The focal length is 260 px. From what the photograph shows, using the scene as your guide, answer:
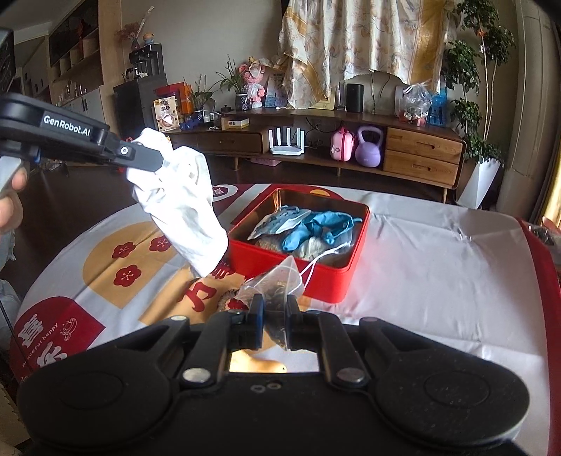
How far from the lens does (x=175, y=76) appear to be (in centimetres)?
202.6

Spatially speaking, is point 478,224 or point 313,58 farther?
point 313,58

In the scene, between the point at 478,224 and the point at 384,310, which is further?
the point at 478,224

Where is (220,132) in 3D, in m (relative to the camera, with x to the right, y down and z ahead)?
(-0.416, -0.809, 1.829)

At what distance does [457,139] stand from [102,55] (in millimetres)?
3321

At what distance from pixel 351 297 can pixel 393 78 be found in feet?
5.791

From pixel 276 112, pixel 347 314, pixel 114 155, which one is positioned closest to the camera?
pixel 114 155

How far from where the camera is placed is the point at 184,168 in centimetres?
21.1

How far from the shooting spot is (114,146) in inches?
5.92

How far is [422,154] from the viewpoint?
1355 millimetres

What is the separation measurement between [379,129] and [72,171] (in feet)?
12.125

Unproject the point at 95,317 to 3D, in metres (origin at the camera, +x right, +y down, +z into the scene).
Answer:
(-0.280, 0.122, 0.323)

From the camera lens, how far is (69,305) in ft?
1.111

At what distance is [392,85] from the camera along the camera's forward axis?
146.4 cm

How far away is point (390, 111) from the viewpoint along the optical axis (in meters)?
1.583

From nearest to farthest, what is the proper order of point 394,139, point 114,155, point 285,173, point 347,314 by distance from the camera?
point 114,155
point 347,314
point 394,139
point 285,173

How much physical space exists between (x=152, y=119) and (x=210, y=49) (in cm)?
84.8

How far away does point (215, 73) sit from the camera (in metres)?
1.891

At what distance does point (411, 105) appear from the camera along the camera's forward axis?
1.316m

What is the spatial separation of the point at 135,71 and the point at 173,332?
282.8 centimetres

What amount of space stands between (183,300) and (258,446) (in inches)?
13.65

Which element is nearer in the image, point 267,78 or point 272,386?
point 272,386

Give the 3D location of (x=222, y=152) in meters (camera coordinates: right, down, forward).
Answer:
(-0.410, -0.674, 1.932)
